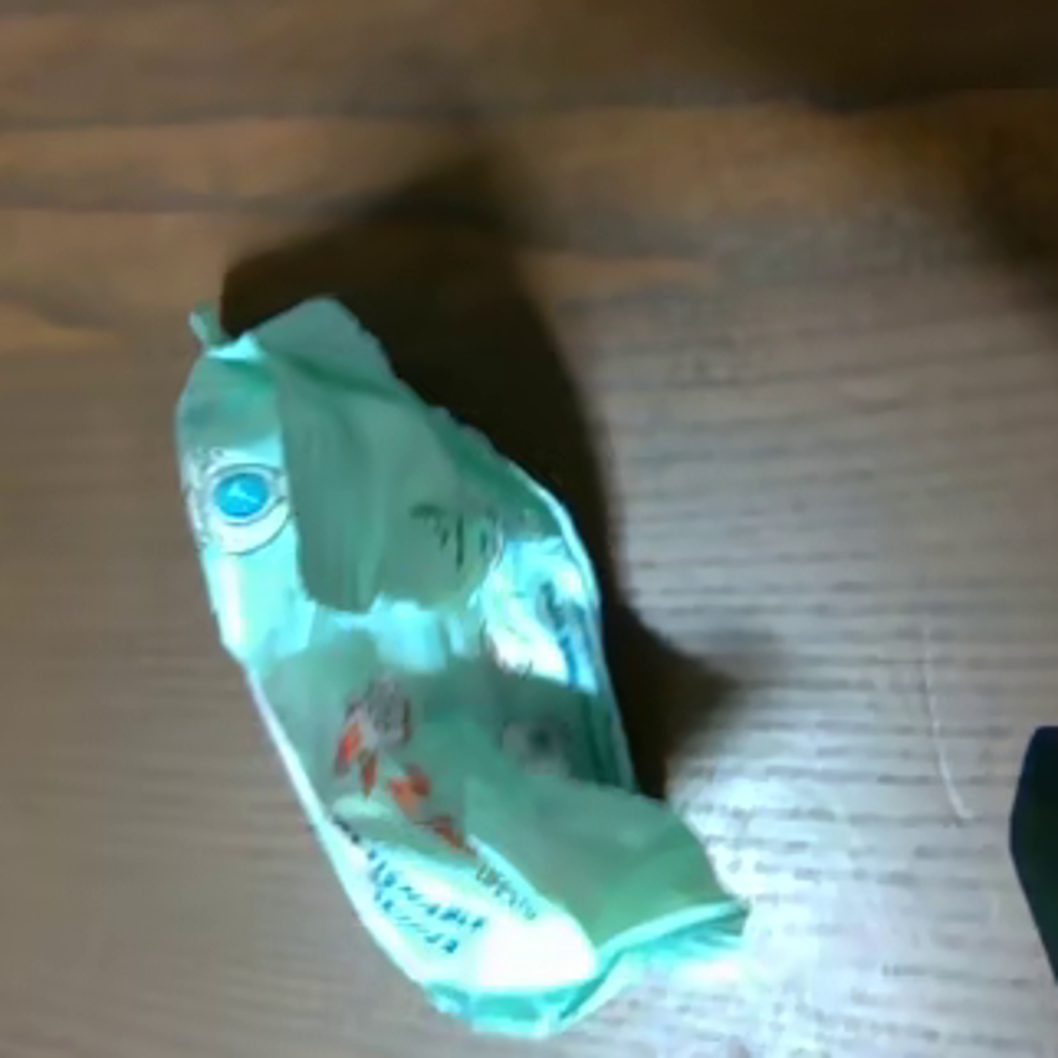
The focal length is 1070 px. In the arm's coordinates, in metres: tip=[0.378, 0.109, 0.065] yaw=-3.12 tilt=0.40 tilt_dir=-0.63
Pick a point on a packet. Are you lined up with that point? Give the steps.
Packet: pixel (428, 701)
Spot straight below the gripper: (592, 623)
Gap right in the image ~ -0.018 m
Gap up in the image ~ -0.008 m
Image right, in the arm's axes = (cos(yaw), sin(yaw)) = (cos(-3.12), sin(-3.12)) = (-1.000, -0.022)
Image up, in the arm's axes = (-sin(yaw), cos(yaw)) = (0.022, -1.000)
Move = gap right * image right + gap up * image up = -0.018 * (-1.000, -0.022) + (-0.008) * (0.022, -1.000) = (0.018, 0.008) m
Goal = tip + move = (0.378, 0.109) + (0.018, 0.008) = (0.396, 0.117) m
Distance to move = sqrt(0.018**2 + 0.008**2) = 0.01970 m
Lined up (within 0.02 m)? 0.01970 < 0.02, so yes
